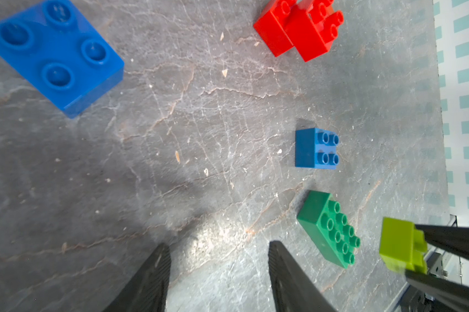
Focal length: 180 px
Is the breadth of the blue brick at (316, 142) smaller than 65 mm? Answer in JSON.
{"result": true}
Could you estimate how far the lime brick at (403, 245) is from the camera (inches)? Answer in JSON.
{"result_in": 5.9}
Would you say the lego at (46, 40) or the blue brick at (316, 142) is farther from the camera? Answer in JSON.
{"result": "blue brick"}
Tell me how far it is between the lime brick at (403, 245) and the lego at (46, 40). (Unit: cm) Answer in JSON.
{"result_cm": 25.7}
